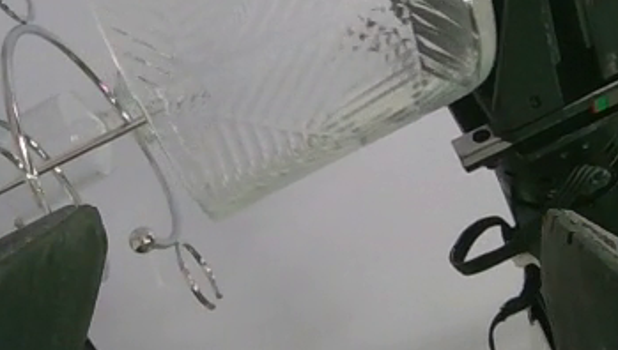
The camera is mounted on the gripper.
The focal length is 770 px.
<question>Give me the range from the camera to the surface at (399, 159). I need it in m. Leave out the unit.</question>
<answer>0.743</answer>
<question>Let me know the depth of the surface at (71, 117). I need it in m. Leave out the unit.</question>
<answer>0.725</answer>
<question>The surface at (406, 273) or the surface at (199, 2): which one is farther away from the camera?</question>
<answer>surface at (406, 273)</answer>
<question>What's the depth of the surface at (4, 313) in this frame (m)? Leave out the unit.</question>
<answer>0.110</answer>
